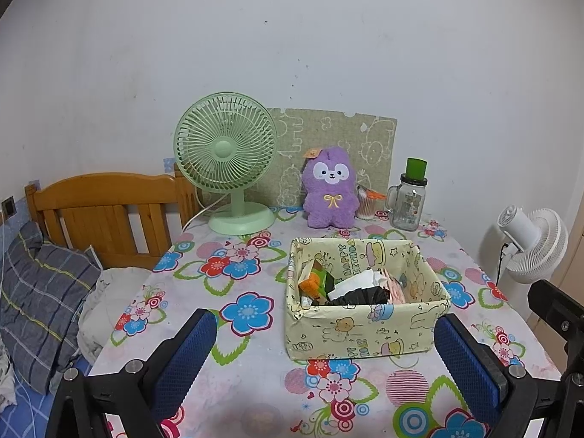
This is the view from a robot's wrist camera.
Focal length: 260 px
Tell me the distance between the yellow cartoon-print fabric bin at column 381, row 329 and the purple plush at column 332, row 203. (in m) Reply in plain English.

In the real scene, the yellow cartoon-print fabric bin at column 381, row 329 and the purple plush at column 332, row 203 are separated by 0.398 m, point to point.

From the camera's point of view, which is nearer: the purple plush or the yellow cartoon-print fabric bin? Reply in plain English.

Looking at the purple plush and the yellow cartoon-print fabric bin, what sits nearer the lens is the yellow cartoon-print fabric bin.

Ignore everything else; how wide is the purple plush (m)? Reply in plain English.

The purple plush has a width of 0.124 m.

